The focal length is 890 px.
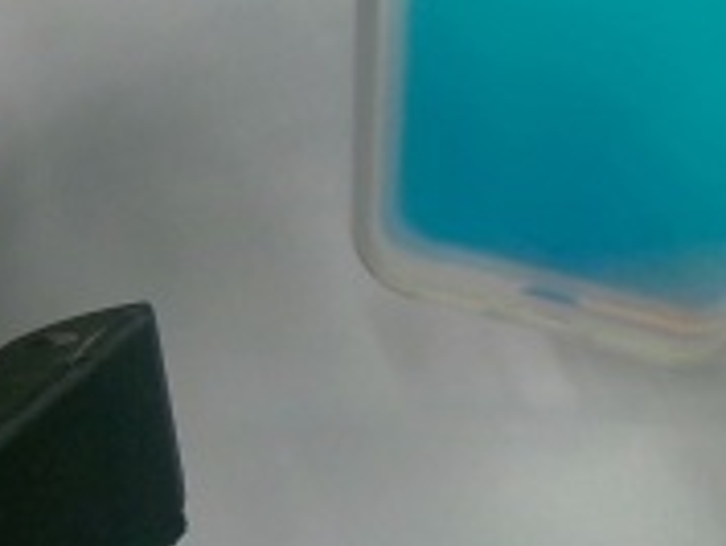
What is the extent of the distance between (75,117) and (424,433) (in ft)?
0.59

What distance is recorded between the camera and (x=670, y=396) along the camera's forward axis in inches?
6.69

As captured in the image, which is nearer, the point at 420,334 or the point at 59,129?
the point at 420,334

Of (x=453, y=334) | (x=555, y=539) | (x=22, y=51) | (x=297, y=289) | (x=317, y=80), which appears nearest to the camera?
(x=555, y=539)

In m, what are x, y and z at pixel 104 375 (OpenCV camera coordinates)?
(-0.022, 0.009, 0.083)

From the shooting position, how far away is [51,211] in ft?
0.96

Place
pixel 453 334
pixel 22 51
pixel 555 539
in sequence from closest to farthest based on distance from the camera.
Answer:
pixel 555 539
pixel 453 334
pixel 22 51

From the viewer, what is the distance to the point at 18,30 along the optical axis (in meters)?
0.36

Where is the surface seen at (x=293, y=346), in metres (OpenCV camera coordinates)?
(-0.016, 0.018, 0.221)

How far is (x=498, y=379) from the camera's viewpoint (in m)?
0.19

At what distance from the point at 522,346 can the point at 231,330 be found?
78 millimetres

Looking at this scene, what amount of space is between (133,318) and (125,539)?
0.066 ft

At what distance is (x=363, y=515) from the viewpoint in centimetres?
18.8

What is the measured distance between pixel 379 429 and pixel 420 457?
0.01 m

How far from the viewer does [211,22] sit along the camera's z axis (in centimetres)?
31.0

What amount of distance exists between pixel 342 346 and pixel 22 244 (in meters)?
0.12

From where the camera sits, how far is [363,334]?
8.42 inches

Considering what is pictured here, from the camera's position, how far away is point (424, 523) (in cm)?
18.0

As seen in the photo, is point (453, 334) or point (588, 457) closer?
point (588, 457)

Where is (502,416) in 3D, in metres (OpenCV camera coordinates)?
(0.029, 0.030, 0.185)

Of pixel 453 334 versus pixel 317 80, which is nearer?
pixel 453 334

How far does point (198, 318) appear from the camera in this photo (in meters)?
0.24

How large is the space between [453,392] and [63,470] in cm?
12.6
